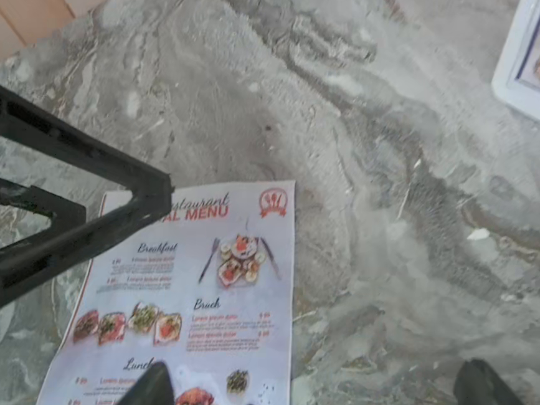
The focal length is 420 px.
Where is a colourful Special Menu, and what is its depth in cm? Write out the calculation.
Pixel: (185, 296)
Endpoints: (58, 348), (289, 355)
Apparent span = sqrt((289 - 58)**2 + (355 - 348)**2) = 231 px
Actual span ~ 14.1 cm
Depth = focal length * actual span / apparent span = 420 * 14.1 / 231 = 25.6 cm
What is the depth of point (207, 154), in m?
0.334
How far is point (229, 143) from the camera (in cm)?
33.8
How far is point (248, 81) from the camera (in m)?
0.382
